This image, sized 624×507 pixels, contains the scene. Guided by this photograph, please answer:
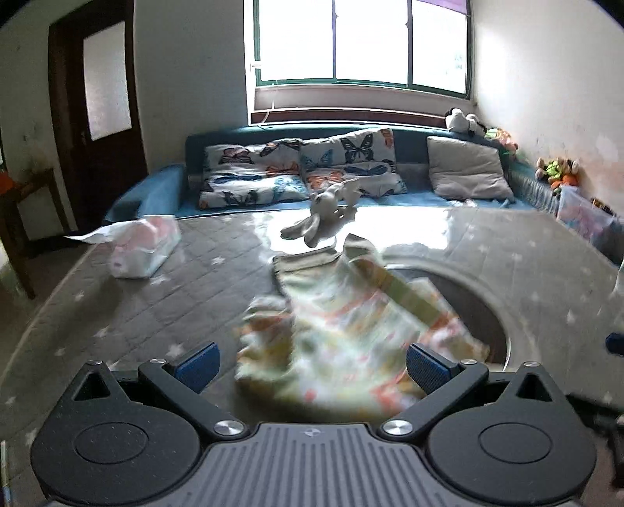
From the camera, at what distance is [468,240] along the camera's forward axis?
486 mm

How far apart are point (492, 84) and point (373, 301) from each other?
276.1 cm

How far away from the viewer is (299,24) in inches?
71.28

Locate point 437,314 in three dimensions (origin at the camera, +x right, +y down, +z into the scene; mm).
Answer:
(130, 44, 284)

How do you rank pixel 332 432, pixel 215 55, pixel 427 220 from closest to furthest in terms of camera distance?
1. pixel 332 432
2. pixel 427 220
3. pixel 215 55

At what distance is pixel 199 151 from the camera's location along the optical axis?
1601mm

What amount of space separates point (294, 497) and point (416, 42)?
3.02m

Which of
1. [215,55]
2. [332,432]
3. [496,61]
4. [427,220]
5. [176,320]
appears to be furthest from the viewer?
[496,61]

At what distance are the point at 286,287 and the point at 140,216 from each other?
1.03m

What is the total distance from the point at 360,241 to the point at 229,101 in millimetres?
1669

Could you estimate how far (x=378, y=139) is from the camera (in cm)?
161.4

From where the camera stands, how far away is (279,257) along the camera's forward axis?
43.4 centimetres

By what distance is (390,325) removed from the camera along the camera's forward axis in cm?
27.8

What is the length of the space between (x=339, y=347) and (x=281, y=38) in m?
2.67

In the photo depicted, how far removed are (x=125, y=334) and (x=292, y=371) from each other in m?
0.23

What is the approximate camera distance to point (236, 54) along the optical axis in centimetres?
139.1

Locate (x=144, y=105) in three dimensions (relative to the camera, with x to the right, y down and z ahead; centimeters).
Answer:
(-115.3, -114.0, 147.6)

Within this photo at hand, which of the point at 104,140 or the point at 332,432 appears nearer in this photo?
the point at 332,432

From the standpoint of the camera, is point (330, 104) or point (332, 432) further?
point (330, 104)

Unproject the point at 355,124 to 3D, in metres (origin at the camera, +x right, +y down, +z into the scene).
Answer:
(0.271, -0.973, 1.710)

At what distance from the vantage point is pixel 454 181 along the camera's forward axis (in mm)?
1631

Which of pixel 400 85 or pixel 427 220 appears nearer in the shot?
pixel 427 220

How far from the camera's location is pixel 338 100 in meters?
2.10
